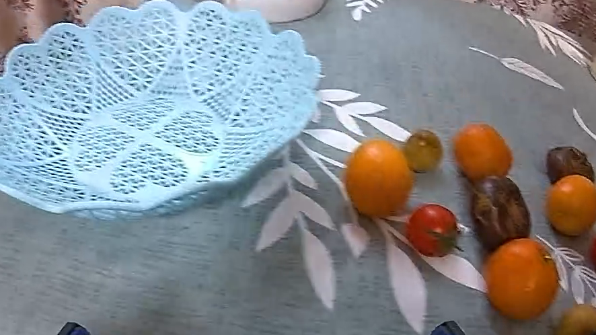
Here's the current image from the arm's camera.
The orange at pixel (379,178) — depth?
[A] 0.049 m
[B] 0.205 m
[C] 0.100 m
[B] 0.205 m
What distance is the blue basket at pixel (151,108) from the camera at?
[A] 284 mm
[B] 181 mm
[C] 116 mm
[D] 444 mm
[A] 284 mm
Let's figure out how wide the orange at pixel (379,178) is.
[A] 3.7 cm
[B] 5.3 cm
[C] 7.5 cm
[A] 3.7 cm
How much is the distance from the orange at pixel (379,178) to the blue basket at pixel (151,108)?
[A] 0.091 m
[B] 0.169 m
[B] 0.169 m
